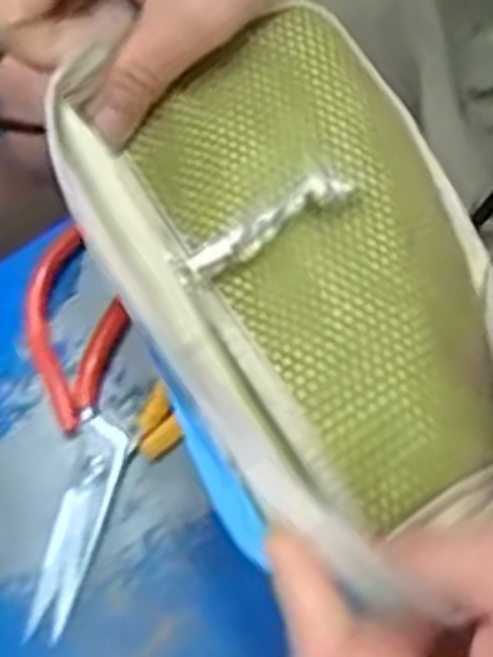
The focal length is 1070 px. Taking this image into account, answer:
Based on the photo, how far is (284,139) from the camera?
0.367m

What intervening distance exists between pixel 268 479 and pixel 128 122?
0.155 metres

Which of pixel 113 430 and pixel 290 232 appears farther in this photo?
pixel 113 430

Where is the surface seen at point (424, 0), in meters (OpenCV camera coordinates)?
(0.092, -0.168, 0.555)

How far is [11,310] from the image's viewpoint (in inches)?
20.59

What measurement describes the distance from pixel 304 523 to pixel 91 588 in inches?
8.36

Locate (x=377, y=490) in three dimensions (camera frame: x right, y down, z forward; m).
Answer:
(0.038, 0.047, 0.308)

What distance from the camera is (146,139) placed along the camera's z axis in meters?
0.392

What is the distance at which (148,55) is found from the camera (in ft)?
1.234

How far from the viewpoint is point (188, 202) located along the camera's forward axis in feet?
1.217

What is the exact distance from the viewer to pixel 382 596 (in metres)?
0.277

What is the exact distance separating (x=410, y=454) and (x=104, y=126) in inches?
6.41

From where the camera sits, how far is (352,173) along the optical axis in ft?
1.153

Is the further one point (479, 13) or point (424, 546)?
point (479, 13)

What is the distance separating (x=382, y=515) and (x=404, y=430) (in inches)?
1.05

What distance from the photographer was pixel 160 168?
1.261 feet

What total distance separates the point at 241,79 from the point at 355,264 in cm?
9.0

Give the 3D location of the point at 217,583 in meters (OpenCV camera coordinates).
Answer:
(-0.013, 0.113, 0.470)

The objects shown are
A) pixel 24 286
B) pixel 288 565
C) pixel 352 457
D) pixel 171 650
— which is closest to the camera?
pixel 288 565

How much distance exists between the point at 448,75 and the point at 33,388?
261mm

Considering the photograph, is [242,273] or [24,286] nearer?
[242,273]

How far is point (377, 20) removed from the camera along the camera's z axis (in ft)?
1.941

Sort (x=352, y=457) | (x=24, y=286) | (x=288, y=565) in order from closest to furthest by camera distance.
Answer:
(x=288, y=565) < (x=352, y=457) < (x=24, y=286)
